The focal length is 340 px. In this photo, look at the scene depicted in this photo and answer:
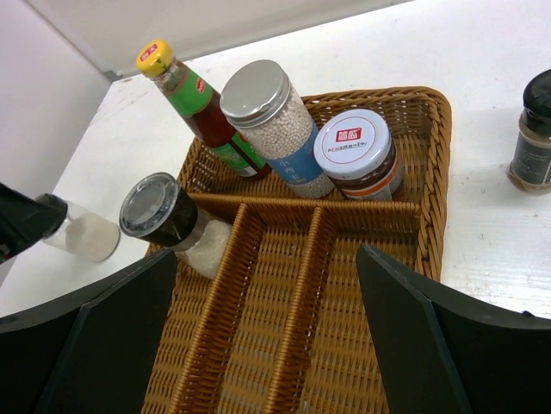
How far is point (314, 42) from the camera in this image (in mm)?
513

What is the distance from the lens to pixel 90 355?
0.081 m

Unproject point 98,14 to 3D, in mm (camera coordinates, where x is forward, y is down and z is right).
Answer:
(657, -384, -350)

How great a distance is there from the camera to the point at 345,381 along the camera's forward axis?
0.915 feet

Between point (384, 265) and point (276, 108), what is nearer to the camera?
point (384, 265)

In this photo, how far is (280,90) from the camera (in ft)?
0.829

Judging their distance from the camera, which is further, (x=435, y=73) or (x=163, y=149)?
(x=163, y=149)

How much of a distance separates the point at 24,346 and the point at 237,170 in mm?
349

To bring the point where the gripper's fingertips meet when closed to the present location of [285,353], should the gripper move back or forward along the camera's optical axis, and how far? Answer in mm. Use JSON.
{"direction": "forward", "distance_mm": 111}

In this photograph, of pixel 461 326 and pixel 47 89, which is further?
pixel 47 89

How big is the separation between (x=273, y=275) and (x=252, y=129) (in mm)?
157

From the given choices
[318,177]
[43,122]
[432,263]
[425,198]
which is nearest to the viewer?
[432,263]

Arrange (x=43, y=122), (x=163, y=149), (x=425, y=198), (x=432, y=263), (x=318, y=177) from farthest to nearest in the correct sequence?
(x=43, y=122) → (x=163, y=149) → (x=318, y=177) → (x=425, y=198) → (x=432, y=263)

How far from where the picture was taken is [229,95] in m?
0.274

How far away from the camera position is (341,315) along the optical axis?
0.307m

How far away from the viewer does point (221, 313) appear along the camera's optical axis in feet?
1.062

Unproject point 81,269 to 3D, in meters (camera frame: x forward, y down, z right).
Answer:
(0.512, 0.091, -0.299)

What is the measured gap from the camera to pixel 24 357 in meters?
0.061

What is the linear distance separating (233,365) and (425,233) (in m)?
0.218

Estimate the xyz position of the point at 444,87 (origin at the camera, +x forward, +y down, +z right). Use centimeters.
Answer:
(37.6, -13.7, 18.8)

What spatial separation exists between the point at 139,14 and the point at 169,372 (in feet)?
2.052

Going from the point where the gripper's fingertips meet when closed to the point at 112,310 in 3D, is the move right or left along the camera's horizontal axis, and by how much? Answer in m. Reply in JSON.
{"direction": "left", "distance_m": 0.040}

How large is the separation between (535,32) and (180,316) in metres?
0.494

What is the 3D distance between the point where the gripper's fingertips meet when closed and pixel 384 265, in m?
0.054

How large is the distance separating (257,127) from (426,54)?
0.273 meters

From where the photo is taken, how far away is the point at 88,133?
27.94 inches

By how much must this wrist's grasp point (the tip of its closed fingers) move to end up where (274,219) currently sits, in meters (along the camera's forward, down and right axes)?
(0.216, -0.009, 0.002)
